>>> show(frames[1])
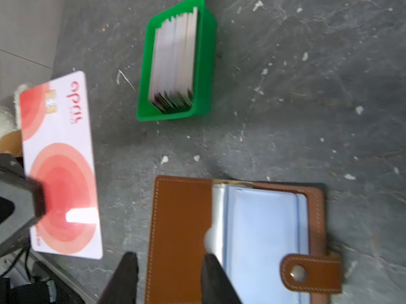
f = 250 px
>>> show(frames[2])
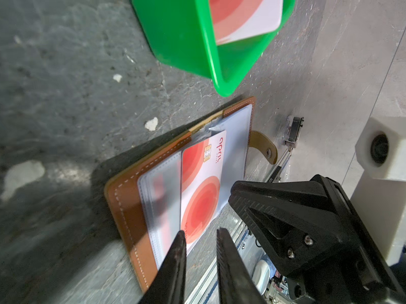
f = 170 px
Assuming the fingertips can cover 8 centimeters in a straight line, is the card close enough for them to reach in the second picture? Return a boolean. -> true
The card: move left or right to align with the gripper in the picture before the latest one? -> right
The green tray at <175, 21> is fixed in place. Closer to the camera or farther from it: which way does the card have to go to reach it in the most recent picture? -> closer
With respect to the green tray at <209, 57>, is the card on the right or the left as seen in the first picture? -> left
